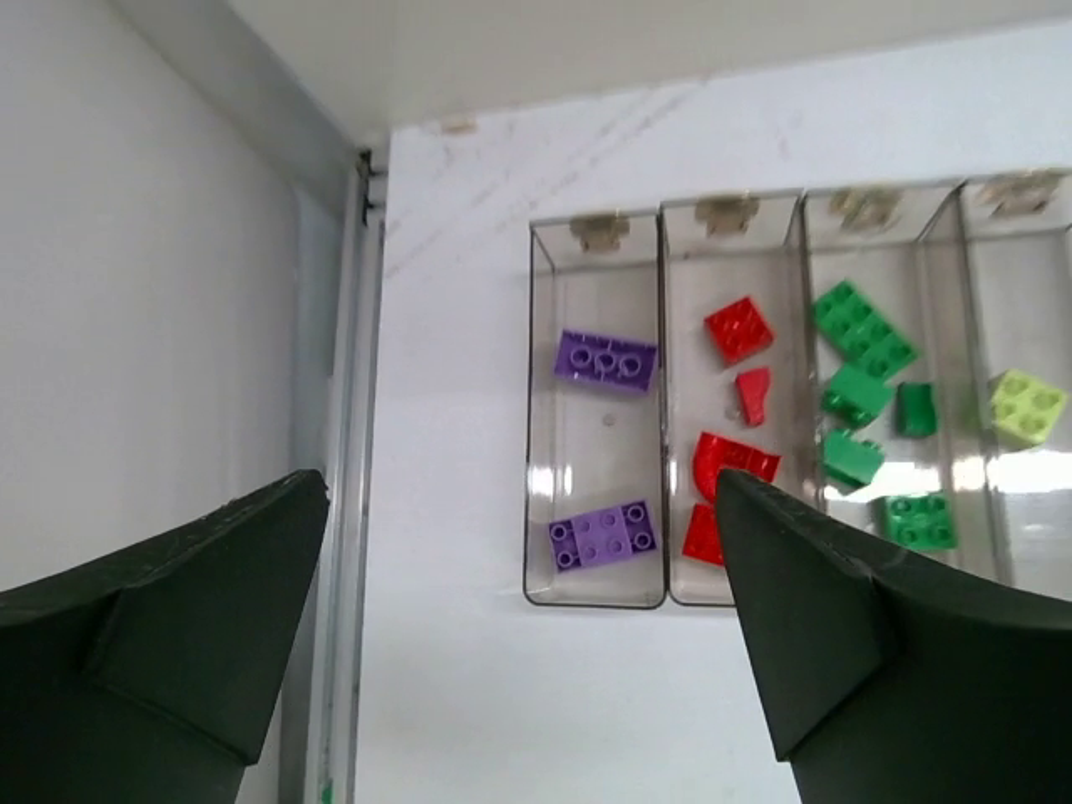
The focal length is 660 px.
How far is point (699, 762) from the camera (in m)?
0.373
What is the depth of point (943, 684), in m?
0.065
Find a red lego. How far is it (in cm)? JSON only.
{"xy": [739, 330], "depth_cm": 39.9}
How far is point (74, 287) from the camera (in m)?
0.353
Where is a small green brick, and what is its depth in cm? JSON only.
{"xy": [858, 330], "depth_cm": 39.1}
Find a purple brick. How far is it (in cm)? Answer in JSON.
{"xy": [620, 364], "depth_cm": 41.3}
